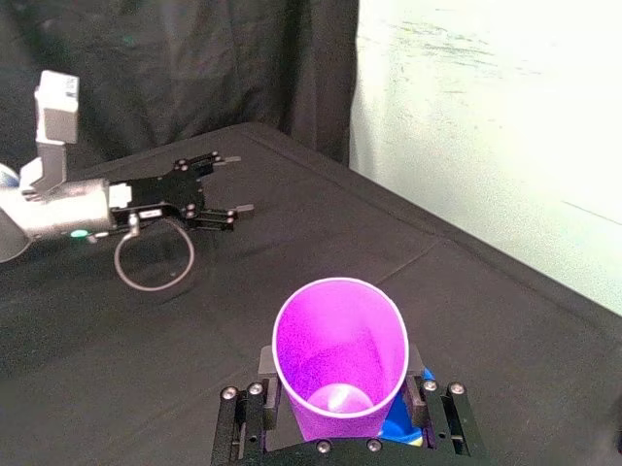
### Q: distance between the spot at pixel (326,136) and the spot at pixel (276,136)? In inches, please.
roughly 5.8 inches

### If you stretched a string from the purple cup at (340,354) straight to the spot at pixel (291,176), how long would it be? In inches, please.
roughly 20.4 inches

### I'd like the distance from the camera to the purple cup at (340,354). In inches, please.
roughly 7.8 inches

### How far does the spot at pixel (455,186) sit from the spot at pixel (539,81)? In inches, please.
roughly 10.8 inches

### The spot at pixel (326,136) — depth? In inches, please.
roughly 36.2 inches

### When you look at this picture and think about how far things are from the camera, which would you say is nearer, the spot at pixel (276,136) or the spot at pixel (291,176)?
the spot at pixel (291,176)

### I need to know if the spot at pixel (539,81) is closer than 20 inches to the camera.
nope

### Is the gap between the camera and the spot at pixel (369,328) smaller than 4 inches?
nope

